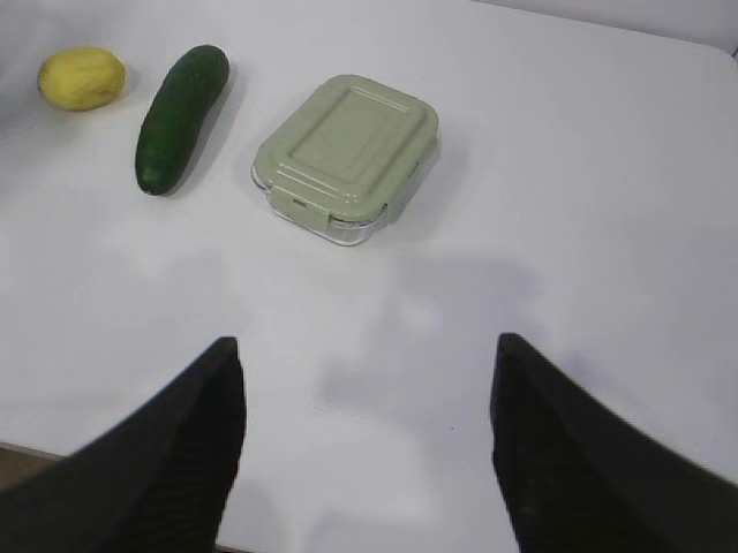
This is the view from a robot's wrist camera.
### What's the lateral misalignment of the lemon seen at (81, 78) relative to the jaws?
21.7cm left

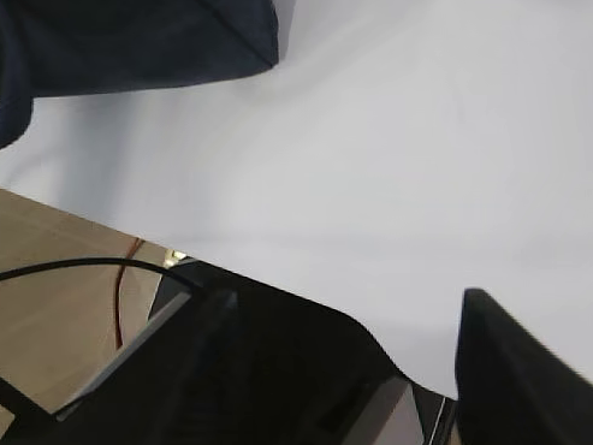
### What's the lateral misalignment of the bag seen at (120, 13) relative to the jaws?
9.8cm left

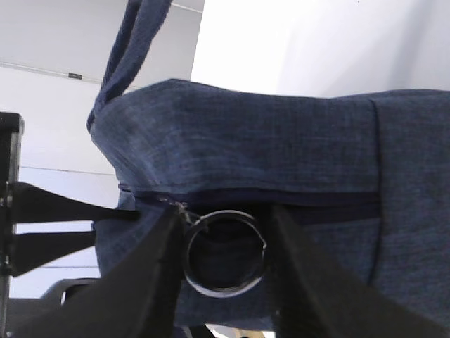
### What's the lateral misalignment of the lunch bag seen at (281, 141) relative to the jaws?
2.3cm right

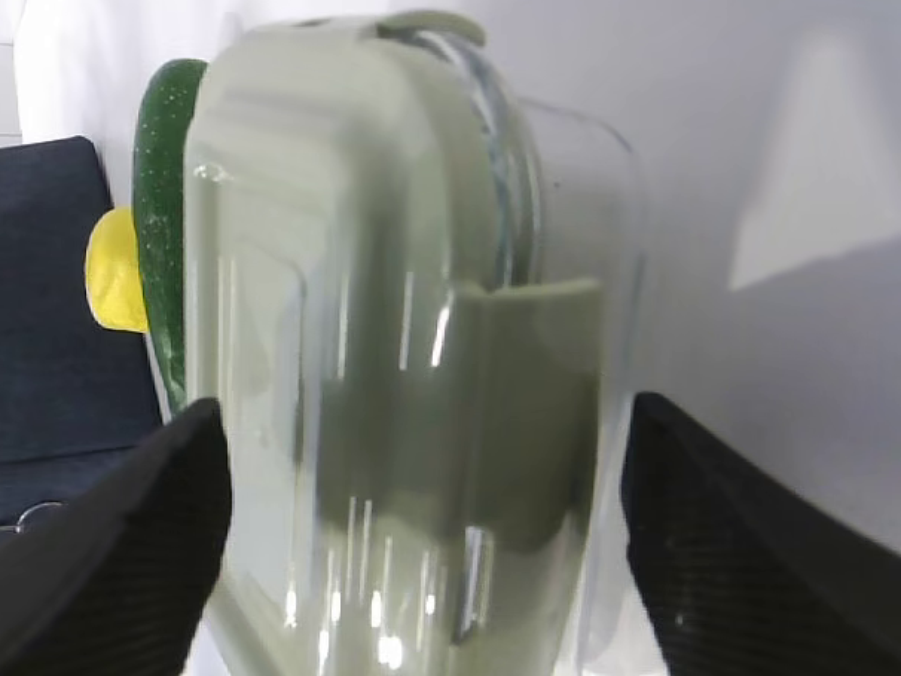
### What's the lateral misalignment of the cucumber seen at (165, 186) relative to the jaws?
8.7cm left

